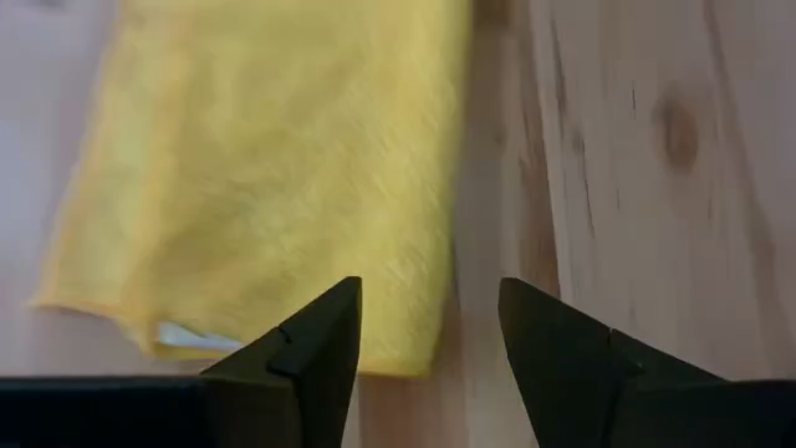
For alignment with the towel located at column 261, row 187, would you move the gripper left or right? left
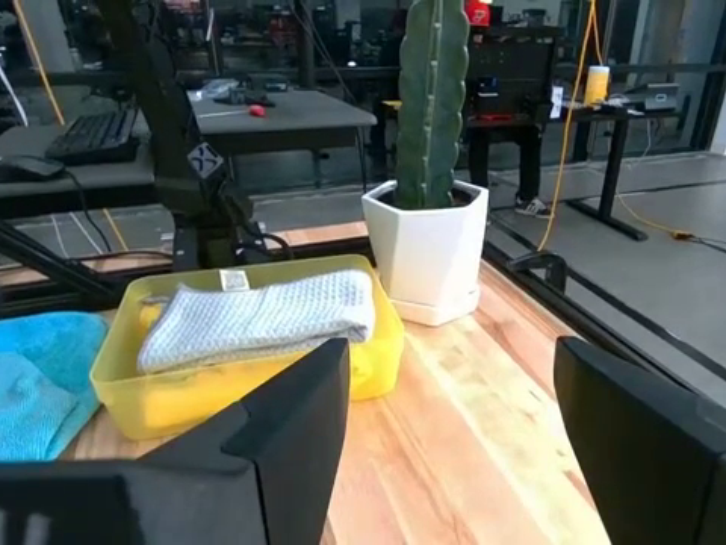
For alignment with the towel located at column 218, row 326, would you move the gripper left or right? left
